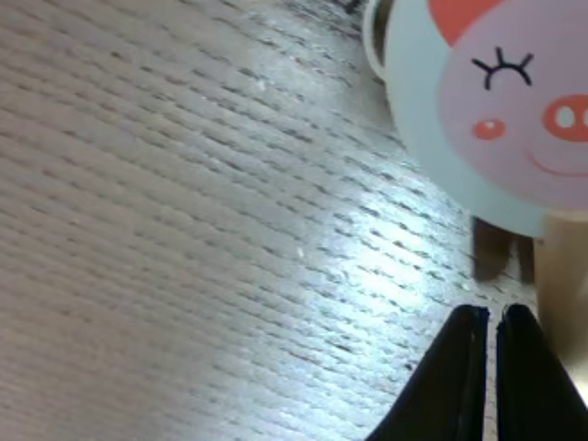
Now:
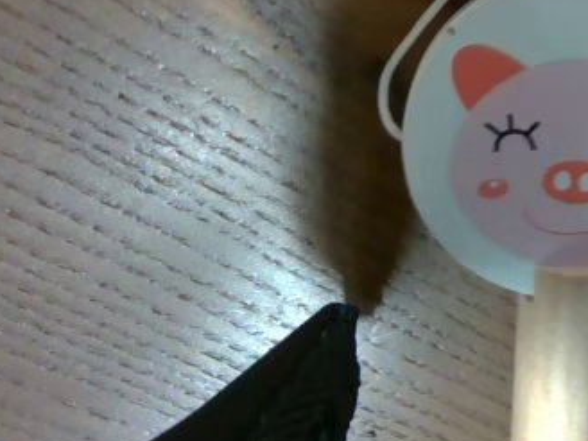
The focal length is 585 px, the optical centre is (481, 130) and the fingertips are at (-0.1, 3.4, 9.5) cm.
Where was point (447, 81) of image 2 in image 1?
[424, 15]
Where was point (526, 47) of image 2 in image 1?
out of view
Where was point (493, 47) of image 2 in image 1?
out of view
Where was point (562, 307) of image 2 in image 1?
[577, 250]
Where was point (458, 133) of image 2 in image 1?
[443, 71]
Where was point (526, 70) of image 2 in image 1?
out of view
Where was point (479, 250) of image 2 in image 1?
[480, 194]
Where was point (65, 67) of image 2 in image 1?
[57, 29]
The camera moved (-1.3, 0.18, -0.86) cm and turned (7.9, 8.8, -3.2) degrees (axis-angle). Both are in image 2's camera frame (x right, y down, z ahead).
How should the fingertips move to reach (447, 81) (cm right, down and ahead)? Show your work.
Match in image 1: (424, 15)
Lens distortion: small
Corrected for the turn = (424, 15) rotated by (-7.9, -8.8, 3.2) degrees = (337, 90)
Disparity in x = 337 − 447 = -110 px
Pixels from centre = 337 − 481 = -144 px
Depth = (focal length × move right − pixels from centre × move ahead) ÷ disparity = (585 × (-1.3) − (-144) × (-0.86)) ÷ (-110) = (-760.5 − 123.84) ÷ (-110) = -884.34 ÷ (-110) = 8.0 cm
Right of the camera = (x − centre x) × depth ÷ focal length = (447 − 481) × 8.0 ÷ 585 = -0.5 cm
Down from the camera = (y − centre y) × depth ÷ focal length = (81 − 130) × 8.0 ÷ 585 = -0.7 cm
From the fingertips = (right, down, depth) − fingertips = (-0.5, -0.7, 8.0) − (-0.1, 3.4, 9.5) = (-0.4, -4.1, -1.5) cm
Between the fingers? no
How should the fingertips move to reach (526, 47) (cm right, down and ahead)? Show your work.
Match in image 1: out of view, so can't triangulate
Depth by eye ≈ 8.1 cm
Right of the camera = (x − centre x) × depth ÷ focal length = (526 − 481) × 8.1 ÷ 585 = 0.6 cm
Down from the camera = (y − centre y) × depth ÷ focal length = (47 − 130) × 8.1 ÷ 585 = -1.1 cm
From the fingertips = (right, down, depth) − fingertips = (0.6, -1.1, 8.1) − (-0.1, 3.4, 9.5) = (0.7, -4.5, -1.4) cm
Between the fingers? no
